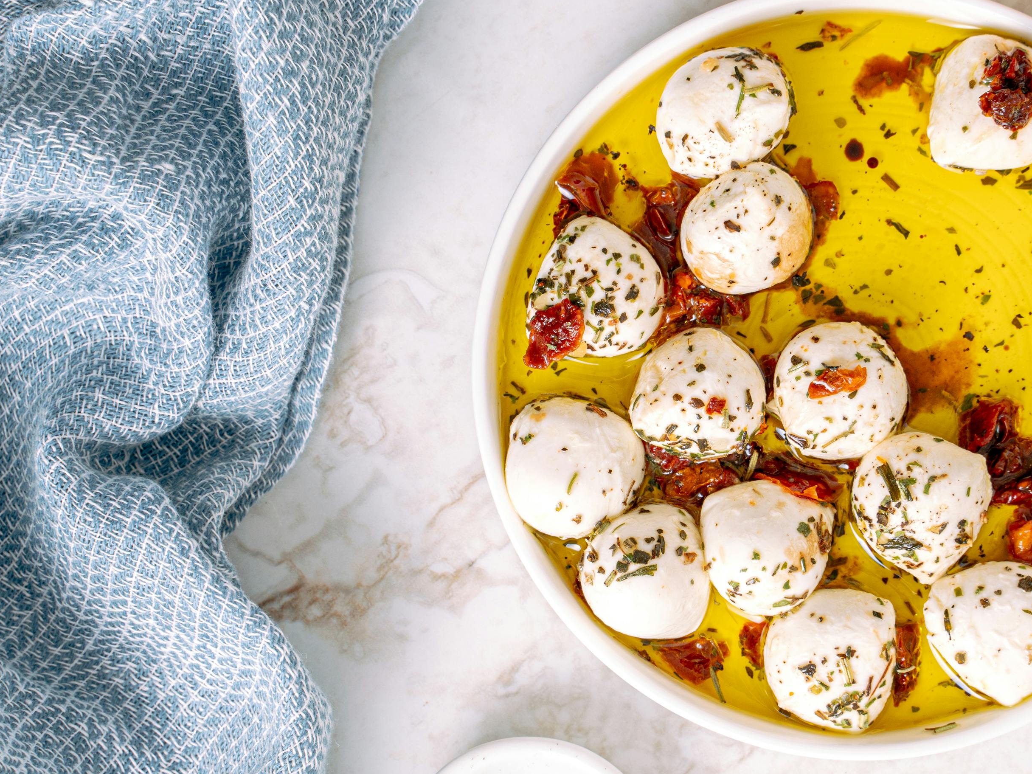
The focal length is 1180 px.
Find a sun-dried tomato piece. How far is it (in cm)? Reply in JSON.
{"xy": [1014, 453], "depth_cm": 26.9}
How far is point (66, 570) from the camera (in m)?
0.271
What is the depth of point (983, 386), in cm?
27.3
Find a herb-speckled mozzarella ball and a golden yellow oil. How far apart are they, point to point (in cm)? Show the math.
Herb-speckled mozzarella ball: pixel (921, 502), depth ≈ 25.2 cm
Golden yellow oil: pixel (933, 303), depth ≈ 27.3 cm
Difference across the image ≈ 4.5 cm
Depth difference = 27.3 - 25.2 = 2.1 cm
Distance = sqrt(difference across the image^2 + depth difference^2) = sqrt(4.5^2 + 2.1^2) = 5.0 cm
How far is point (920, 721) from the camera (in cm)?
27.7
